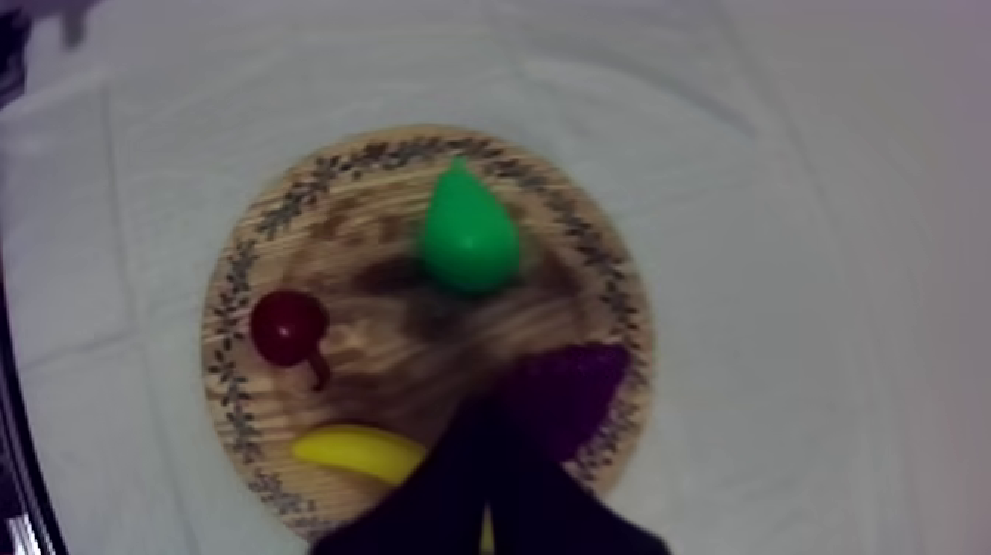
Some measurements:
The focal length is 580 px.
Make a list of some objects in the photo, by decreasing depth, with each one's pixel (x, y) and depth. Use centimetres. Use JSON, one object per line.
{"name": "round wooden plate", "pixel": [339, 225], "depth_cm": 37.8}
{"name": "green toy pear", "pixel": [469, 241], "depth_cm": 34.7}
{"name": "purple toy grapes", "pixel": [561, 397], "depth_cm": 34.1}
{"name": "red toy cherry", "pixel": [286, 326], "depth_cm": 32.2}
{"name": "yellow toy banana", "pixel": [391, 458], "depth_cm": 32.0}

